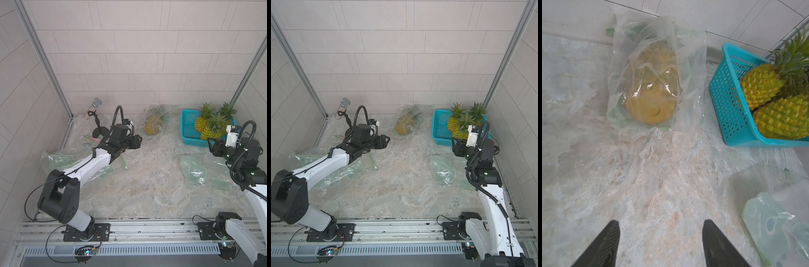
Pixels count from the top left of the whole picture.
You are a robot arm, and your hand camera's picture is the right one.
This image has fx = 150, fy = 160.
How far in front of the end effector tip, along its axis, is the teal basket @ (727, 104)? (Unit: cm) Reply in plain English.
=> Depth-wise, along the approach, the teal basket @ (727, 104) lies in front of the fingers by 30.3cm.
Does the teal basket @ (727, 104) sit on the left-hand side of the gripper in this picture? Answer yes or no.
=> no
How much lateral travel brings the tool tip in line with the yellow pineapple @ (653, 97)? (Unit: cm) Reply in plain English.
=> Measured sideways from the fingers, the position of the yellow pineapple @ (653, 97) is 1.3cm left.
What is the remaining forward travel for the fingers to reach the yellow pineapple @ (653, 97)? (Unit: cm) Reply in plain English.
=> The forward distance from the fingertips along the approach axis to the yellow pineapple @ (653, 97) is 16.0cm.
